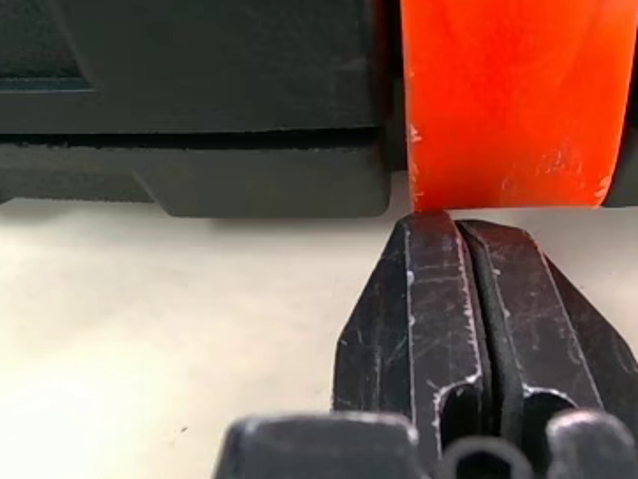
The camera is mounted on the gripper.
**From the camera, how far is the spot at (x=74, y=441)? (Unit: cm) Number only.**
11

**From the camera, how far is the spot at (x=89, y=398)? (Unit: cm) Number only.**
12

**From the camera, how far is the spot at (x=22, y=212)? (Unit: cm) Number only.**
14

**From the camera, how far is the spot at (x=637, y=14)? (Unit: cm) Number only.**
7

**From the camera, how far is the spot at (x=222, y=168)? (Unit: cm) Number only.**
10

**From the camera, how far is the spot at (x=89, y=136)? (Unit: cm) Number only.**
10

